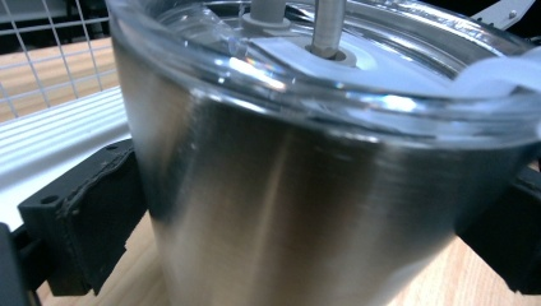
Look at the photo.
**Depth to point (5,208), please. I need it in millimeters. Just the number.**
177

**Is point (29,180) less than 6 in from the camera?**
No

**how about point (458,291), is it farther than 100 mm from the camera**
Yes

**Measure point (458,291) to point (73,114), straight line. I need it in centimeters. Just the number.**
34.5

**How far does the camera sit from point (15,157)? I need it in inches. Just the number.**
8.2

